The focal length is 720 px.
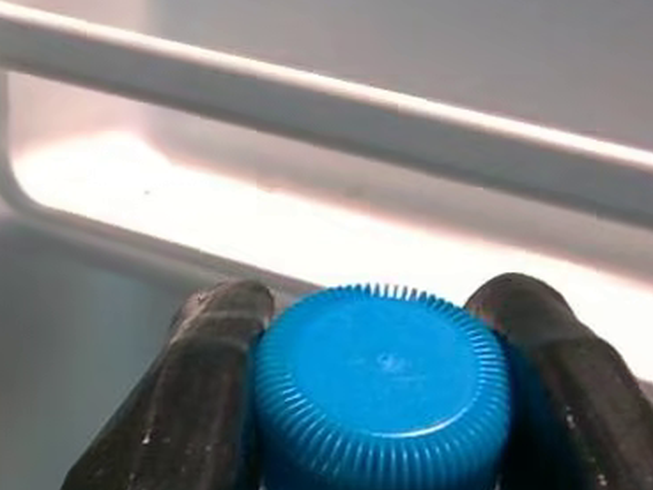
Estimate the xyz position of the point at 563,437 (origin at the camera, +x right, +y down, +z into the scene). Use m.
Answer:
(0.021, 0.017, 0.064)

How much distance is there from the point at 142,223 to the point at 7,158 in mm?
40

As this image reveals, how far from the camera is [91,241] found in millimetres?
194

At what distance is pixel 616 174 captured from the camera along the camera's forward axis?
146 millimetres

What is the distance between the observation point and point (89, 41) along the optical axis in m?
0.176

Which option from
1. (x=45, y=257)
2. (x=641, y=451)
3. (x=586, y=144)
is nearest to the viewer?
(x=641, y=451)

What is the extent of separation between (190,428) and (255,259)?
11.7 centimetres

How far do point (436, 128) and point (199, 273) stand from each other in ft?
0.231

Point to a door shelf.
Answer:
[457,140]

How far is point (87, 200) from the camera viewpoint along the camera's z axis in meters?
0.196

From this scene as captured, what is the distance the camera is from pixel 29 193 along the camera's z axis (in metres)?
0.195

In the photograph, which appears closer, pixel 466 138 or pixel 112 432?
pixel 112 432

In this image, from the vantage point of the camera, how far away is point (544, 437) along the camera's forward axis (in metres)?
0.068

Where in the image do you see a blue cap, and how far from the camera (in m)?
(379, 411), 0.072 m

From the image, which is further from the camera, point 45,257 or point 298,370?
point 45,257

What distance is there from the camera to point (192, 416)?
0.210ft

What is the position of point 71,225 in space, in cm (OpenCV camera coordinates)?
(-7.0, -0.5, 19.4)

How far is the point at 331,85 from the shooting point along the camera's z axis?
0.525ft

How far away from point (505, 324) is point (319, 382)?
0.024 meters
